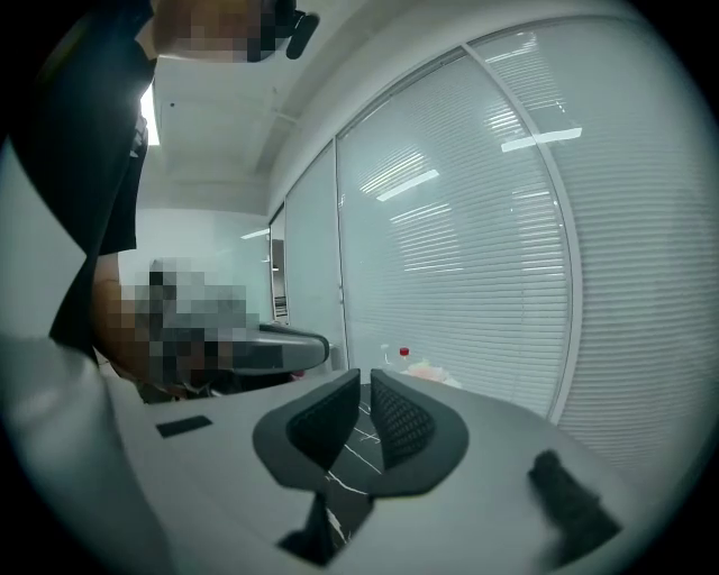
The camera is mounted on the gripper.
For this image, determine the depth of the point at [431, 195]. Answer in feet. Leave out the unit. 2.1
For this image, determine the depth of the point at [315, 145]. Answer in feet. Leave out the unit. 4.4
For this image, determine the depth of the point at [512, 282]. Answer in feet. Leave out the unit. 1.5
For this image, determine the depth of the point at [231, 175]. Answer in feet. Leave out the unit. 7.2
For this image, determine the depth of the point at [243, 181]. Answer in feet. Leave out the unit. 7.7
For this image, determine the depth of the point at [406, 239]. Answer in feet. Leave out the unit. 2.5
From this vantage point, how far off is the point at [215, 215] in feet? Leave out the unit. 6.6
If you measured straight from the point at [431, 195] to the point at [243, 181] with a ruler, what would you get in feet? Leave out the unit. 10.8
